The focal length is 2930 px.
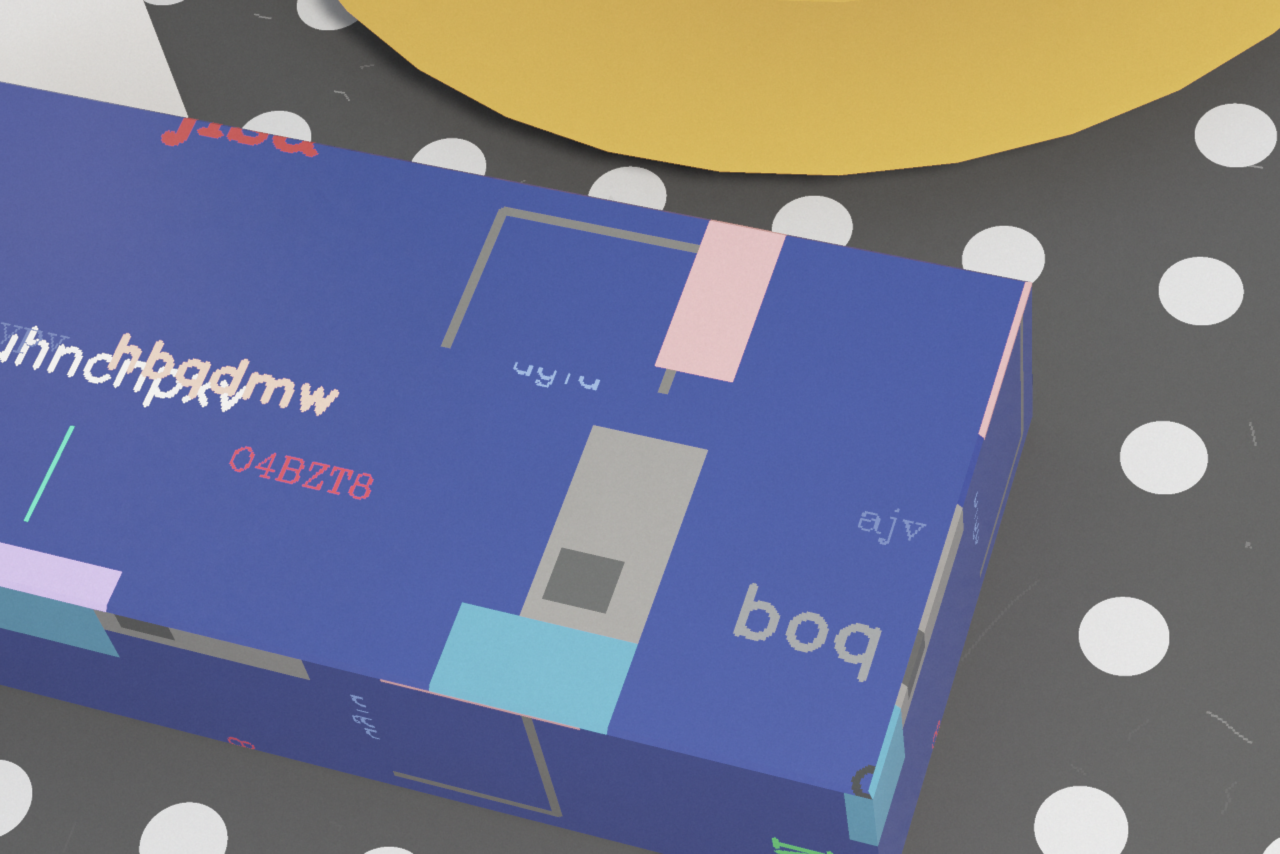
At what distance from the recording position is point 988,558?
453 millimetres

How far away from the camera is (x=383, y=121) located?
0.517 meters

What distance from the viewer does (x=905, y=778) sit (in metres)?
0.418

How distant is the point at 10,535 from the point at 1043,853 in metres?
0.159

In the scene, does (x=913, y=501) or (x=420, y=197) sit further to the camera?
(x=420, y=197)

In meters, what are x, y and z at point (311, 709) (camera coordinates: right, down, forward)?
(-0.048, 0.042, 0.431)

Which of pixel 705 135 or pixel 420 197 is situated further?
pixel 705 135

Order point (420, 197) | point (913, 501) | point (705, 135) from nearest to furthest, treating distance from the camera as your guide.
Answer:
point (913, 501), point (420, 197), point (705, 135)

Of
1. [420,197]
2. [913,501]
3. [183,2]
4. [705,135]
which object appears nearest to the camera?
[913,501]

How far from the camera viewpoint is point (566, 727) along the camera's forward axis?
16.00 inches

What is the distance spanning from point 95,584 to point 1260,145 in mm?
208

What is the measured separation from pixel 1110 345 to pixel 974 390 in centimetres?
5.6

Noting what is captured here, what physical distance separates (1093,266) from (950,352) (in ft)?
0.204

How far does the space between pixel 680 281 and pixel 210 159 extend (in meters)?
0.081

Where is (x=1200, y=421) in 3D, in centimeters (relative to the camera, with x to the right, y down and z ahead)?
(8.9, -0.1, 46.5)

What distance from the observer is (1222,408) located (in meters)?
0.466

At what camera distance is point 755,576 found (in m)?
0.414

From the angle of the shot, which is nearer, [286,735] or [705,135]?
[286,735]

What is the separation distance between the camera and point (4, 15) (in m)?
0.481

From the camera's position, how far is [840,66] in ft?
1.635

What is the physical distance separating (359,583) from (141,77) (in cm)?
12.6

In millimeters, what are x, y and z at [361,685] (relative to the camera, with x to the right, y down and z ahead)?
(-40, 37, 417)

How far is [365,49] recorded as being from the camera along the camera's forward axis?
1.729ft
